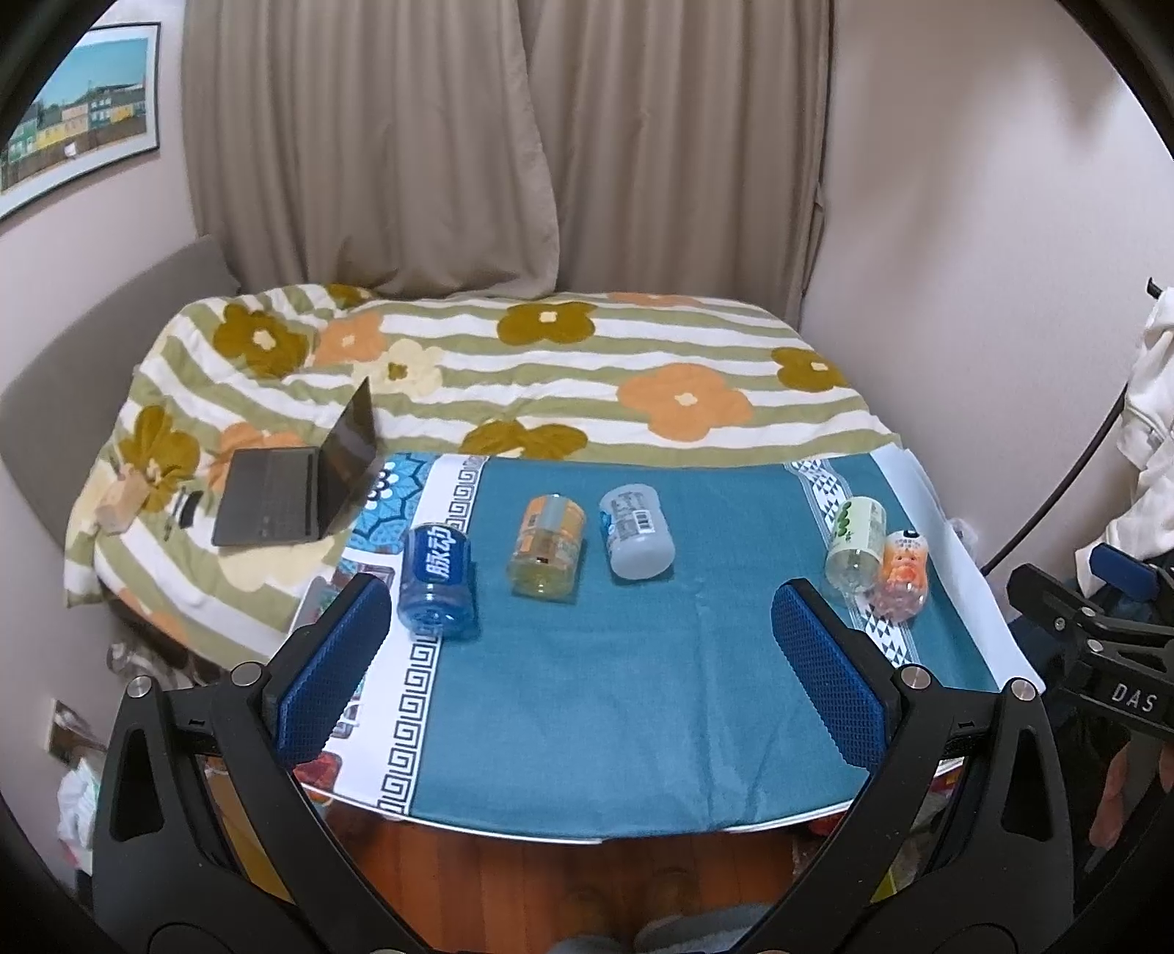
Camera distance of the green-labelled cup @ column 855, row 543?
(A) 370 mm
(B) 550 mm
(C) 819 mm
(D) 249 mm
A
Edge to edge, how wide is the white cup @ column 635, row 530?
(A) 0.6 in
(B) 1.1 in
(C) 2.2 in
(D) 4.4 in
C
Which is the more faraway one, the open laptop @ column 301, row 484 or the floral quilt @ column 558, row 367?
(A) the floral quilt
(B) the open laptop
A
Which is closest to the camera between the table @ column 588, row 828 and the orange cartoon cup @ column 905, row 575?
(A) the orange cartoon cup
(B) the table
B
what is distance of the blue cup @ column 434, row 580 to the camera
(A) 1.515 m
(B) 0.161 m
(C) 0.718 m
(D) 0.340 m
D
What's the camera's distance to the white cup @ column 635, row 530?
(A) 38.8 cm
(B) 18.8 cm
A
